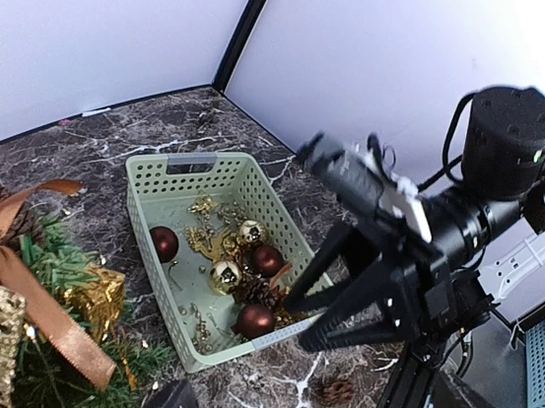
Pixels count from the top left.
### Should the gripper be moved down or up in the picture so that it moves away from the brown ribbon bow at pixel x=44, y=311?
down

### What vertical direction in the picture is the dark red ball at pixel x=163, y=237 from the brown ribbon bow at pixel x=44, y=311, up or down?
up

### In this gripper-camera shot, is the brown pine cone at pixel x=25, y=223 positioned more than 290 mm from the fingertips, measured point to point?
no

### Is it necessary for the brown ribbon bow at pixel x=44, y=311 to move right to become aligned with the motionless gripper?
yes

